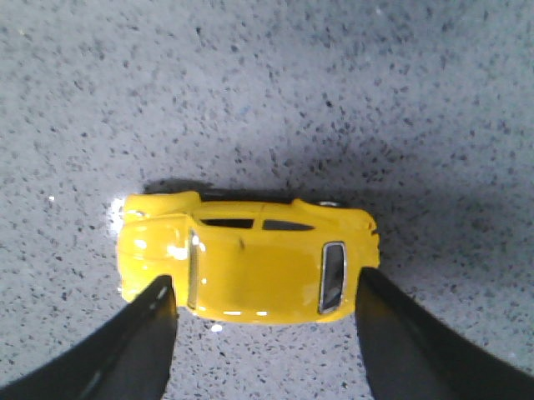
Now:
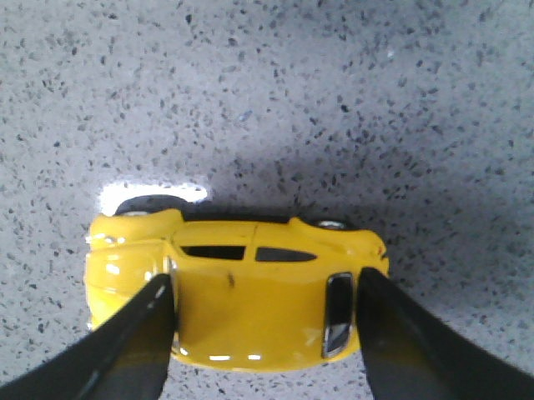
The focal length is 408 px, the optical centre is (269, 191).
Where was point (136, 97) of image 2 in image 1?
[152, 95]
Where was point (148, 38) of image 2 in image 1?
[164, 46]
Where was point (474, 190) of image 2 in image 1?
[441, 173]
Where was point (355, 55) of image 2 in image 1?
[338, 59]
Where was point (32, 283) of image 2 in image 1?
[57, 256]
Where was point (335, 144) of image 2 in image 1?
[321, 134]
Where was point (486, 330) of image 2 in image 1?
[457, 298]
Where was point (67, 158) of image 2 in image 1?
[92, 146]
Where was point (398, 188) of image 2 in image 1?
[375, 172]
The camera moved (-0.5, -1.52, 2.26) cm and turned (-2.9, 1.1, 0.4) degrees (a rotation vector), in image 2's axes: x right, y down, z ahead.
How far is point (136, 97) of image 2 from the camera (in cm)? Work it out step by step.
Same point in image 1: (152, 95)
Lens distortion: small
Without the rotation = (152, 95) rotated by (2.9, -1.1, -0.4) degrees = (141, 73)
Disparity in y = 73 - 97 = -24 px
Pixels from centre = 73 - 191 = -118 px
Depth = (focal length × move down - pixels from centre × move ahead) / disparity = (408 × (-1.52) - (-118) × 2.26) / (-24) = (-620.16 - (-266.68)) / (-24) = -353.48 / (-24) = 14.7 cm
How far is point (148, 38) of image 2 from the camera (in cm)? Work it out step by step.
Same point in image 1: (164, 46)
Lens distortion: small
Without the rotation = (164, 46) rotated by (2.9, -1.1, -0.4) degrees = (152, 22)
Disparity in y = 22 - 38 = -16 px
Pixels from centre = 22 - 191 = -169 px
Depth = (focal length × move down - pixels from centre × move ahead) / disparity = (408 × (-1.52) - (-169) × 2.26) / (-16) = (-620.16 - (-381.94)) / (-16) = -238.22 / (-16) = 14.9 cm
